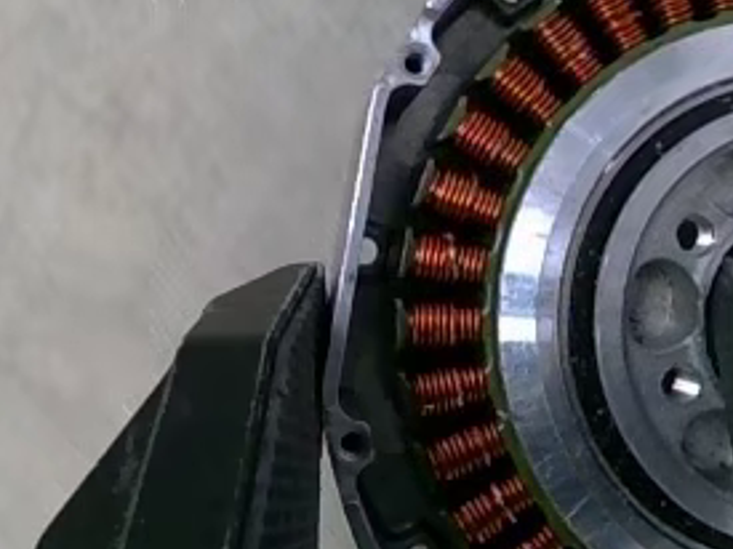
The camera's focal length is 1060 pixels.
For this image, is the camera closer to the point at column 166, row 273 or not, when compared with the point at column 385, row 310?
no
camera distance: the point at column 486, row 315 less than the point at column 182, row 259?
yes
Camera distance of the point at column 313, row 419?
93 millimetres
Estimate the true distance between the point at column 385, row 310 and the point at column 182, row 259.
32 millimetres
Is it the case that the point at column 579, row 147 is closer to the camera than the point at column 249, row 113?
yes
